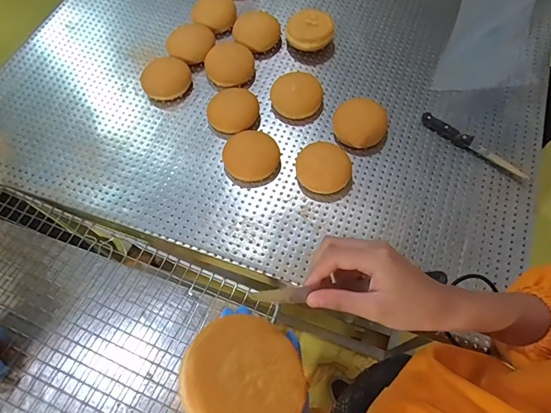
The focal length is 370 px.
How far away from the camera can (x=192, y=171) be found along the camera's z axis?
689 mm

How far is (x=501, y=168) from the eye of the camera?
63.3 centimetres

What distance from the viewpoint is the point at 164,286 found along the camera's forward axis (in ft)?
1.89

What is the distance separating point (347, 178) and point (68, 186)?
1.607 feet

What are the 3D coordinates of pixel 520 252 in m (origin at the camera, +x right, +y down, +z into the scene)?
(0.387, 0.073, 0.558)

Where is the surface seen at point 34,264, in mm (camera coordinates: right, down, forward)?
(-380, 93, 610)

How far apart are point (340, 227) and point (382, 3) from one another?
0.62m

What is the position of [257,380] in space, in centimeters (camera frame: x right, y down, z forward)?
(-1.3, 13.1, 27.2)

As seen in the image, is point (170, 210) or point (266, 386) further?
point (170, 210)

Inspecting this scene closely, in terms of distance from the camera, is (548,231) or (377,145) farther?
(548,231)

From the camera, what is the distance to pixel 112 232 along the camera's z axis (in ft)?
2.02

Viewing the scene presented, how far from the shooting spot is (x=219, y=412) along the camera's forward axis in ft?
0.81

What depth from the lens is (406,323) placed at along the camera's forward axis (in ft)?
0.93

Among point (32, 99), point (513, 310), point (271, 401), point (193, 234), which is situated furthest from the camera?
point (32, 99)

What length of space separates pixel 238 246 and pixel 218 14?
0.57 meters

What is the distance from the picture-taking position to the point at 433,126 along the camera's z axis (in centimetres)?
69.0

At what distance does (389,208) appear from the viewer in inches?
24.63

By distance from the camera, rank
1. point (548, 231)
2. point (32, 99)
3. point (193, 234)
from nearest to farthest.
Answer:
point (193, 234), point (32, 99), point (548, 231)

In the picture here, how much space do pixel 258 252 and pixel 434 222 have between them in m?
0.29

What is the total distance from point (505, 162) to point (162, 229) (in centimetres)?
60.3

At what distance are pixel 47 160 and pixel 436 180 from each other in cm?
70.3

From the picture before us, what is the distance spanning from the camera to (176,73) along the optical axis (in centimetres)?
77.0
